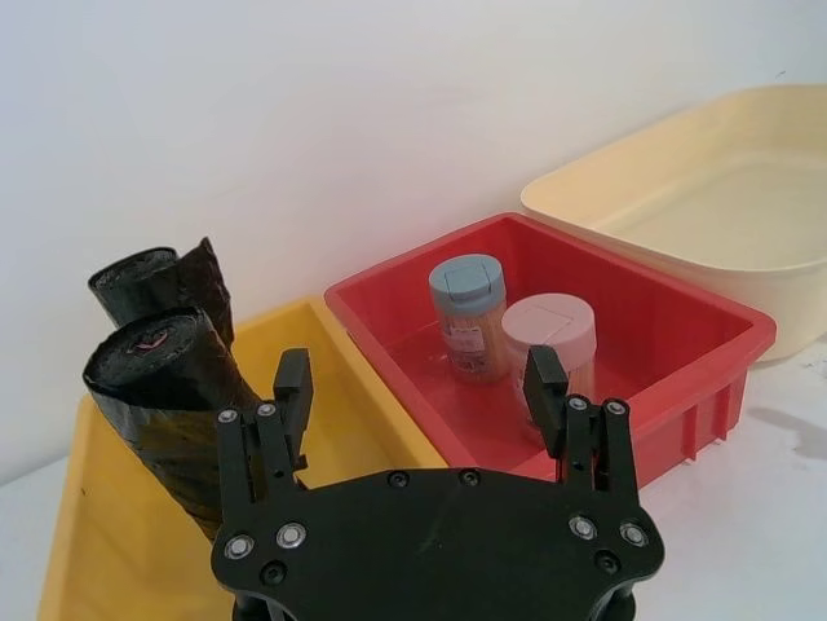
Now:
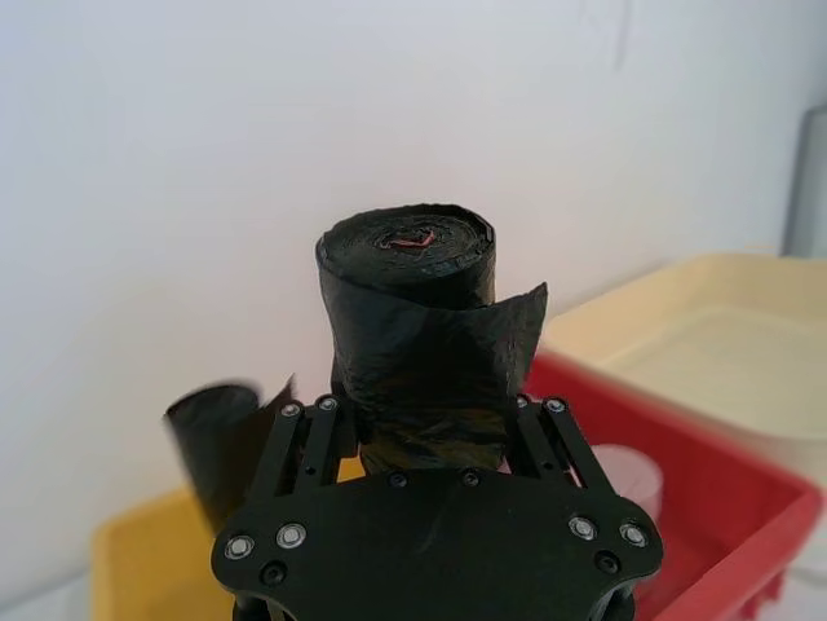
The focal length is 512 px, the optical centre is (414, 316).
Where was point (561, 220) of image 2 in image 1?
[552, 66]
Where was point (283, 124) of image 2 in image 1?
out of view
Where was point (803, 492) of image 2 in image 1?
[756, 322]
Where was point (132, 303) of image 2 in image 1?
[88, 189]
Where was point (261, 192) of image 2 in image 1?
[196, 61]
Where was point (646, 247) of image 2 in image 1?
[665, 92]
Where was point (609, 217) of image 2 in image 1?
[614, 59]
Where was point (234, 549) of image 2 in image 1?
on the gripper
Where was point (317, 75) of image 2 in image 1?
out of view
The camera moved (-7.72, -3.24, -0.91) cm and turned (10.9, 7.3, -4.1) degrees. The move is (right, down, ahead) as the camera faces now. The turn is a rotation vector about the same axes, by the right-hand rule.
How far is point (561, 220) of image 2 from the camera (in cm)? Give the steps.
Same point in image 1: (552, 66)
Lens distortion: small
Corrected for the turn = (552, 66) rotated by (-10.9, -7.3, 4.1) degrees = (490, 189)
Shift in x = 490 − 561 = -71 px
Pixels from centre = 490 − 414 = 76 px
Depth = (focal length × move right − pixels from centre × move ahead) ÷ shift = (512 × (-7.72) − 76 × (-0.91)) ÷ (-71) = (-3952.64 − (-69.16)) ÷ (-71) = -3883.48 ÷ (-71) = 54.7 cm
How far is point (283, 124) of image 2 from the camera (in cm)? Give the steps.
Same point in image 1: out of view, so can't triangulate
Depth by eye ≈ 36.9 cm
